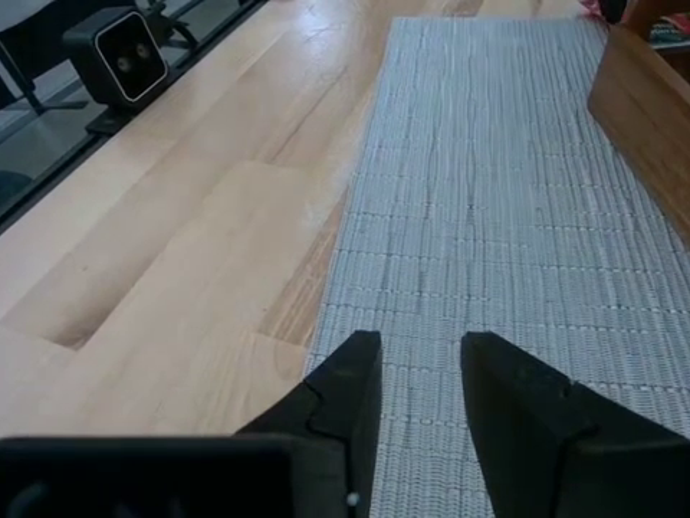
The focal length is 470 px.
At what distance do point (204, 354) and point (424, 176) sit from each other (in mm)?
140

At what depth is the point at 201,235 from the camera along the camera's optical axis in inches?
9.39

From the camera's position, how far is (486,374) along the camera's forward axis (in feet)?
0.27

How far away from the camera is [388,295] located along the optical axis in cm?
20.2

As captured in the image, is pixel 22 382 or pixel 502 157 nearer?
pixel 22 382

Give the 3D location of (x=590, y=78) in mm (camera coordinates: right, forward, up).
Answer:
(159, 292, 117)

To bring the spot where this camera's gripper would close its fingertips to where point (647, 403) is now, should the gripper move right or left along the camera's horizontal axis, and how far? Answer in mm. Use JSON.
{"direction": "right", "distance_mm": 90}

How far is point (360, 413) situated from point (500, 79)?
11.50 inches

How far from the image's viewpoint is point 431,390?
0.565 feet

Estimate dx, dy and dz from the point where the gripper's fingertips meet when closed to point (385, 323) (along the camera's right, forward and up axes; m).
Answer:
(-0.001, 0.086, -0.007)

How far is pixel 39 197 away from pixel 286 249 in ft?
0.50

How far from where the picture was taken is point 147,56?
0.32 metres

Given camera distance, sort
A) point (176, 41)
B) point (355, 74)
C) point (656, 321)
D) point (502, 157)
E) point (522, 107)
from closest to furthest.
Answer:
point (656, 321) → point (502, 157) → point (522, 107) → point (355, 74) → point (176, 41)

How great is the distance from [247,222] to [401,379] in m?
0.12

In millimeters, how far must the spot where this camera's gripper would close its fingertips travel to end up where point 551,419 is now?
47

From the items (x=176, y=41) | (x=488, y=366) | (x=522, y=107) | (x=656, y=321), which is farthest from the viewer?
(x=176, y=41)

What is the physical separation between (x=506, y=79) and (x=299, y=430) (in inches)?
11.82

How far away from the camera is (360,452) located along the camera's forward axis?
0.219ft

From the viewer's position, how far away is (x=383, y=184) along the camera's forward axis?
0.25m

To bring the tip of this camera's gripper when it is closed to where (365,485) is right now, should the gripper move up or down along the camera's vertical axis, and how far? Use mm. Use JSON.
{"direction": "down", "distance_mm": 17}

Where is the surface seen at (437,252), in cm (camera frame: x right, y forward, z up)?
(4.3, 21.5, 0.3)

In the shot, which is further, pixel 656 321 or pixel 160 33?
pixel 160 33

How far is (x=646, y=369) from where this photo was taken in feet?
0.55

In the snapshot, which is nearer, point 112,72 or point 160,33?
point 112,72

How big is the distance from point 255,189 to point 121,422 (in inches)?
5.12

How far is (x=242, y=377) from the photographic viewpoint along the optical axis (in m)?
0.19

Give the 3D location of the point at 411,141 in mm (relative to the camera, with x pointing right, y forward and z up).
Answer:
(39, 269, 67)
